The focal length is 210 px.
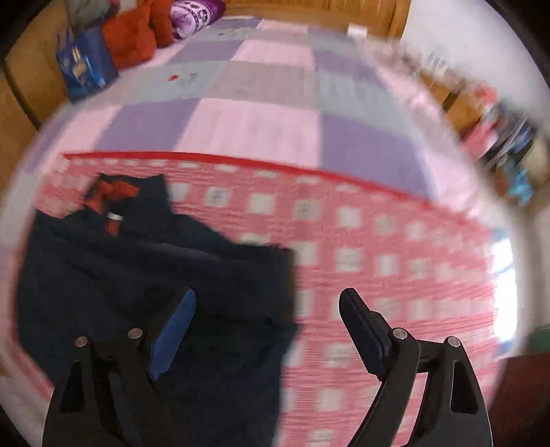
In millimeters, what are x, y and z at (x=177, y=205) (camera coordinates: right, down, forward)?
(-165, -48, 358)

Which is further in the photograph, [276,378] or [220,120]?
[220,120]

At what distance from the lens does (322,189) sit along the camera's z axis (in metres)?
0.388

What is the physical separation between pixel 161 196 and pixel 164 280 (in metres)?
0.149

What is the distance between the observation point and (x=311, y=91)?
1.748 feet

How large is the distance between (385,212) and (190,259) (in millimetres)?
370

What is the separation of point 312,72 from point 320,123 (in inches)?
12.84

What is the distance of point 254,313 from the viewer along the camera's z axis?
283 mm

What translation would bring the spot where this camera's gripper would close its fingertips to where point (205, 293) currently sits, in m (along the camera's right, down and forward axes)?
(-0.092, 0.051, 0.155)

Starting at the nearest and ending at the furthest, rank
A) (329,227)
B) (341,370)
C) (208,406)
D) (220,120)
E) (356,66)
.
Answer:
1. (208,406)
2. (341,370)
3. (329,227)
4. (220,120)
5. (356,66)

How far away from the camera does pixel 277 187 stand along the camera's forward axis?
38.3 cm

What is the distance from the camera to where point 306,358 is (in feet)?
0.895

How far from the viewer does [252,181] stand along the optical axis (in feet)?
1.267

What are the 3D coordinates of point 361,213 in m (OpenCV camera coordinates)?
(0.176, -0.034, 0.376)

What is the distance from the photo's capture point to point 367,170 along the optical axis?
423mm

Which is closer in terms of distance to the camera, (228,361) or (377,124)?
(228,361)

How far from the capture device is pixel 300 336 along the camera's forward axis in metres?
0.286

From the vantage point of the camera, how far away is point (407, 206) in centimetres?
39.7

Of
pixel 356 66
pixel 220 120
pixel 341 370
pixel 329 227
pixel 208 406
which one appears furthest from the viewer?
pixel 356 66

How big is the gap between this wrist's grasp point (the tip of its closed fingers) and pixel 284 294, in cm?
18.5

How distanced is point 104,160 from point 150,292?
0.380 m

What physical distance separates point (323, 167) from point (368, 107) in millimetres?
356

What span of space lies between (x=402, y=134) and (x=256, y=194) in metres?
0.501

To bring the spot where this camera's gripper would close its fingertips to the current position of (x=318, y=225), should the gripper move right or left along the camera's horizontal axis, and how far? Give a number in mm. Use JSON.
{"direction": "right", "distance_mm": 85}

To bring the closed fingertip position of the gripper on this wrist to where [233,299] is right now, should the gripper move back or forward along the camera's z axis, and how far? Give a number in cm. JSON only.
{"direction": "forward", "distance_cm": 15.6}

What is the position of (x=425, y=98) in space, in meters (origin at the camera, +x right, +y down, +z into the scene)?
(0.779, -0.665, 0.680)

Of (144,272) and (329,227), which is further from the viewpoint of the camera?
(329,227)
